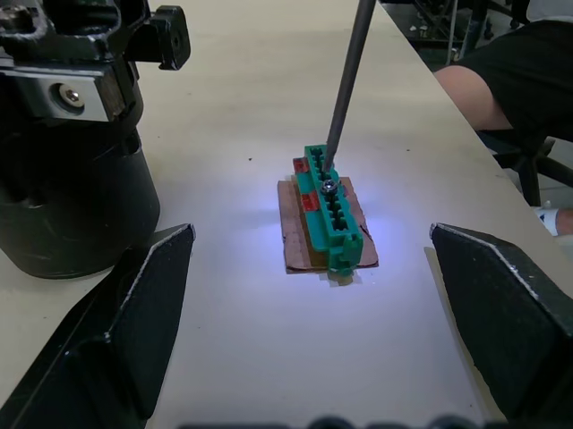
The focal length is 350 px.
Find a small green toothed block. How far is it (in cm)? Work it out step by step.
Position in the image: (335, 232)
Edges: (306, 219), (348, 202)
Apparent size = √((348 − 306)² + (219 − 202)²) = 45 px
Actual size ≈ 1.3 cm
Distance = focal length × actual size / apparent size = 350 × 1.3 / 45 = 10.1 cm
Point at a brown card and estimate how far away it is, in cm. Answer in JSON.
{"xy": [301, 258], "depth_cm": 10.6}
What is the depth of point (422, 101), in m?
0.18
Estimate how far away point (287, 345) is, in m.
0.09
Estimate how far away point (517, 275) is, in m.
0.07
